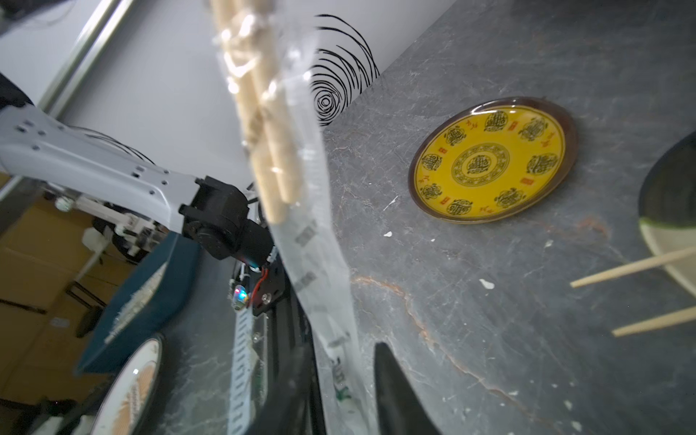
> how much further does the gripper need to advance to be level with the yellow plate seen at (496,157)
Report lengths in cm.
19.0 centimetres.
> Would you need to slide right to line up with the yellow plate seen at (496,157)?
Yes.
